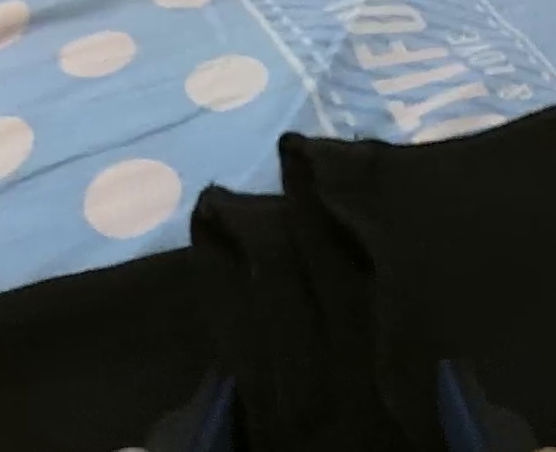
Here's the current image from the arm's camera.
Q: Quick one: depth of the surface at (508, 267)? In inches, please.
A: Roughly 5.5 inches
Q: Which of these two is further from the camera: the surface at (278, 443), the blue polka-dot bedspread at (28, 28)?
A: The blue polka-dot bedspread at (28, 28)
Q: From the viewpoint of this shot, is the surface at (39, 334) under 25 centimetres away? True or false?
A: True
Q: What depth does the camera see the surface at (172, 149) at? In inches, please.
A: Roughly 6.4 inches
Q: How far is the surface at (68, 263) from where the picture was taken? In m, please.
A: Roughly 0.138 metres
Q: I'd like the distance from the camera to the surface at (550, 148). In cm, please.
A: Roughly 16.9 centimetres
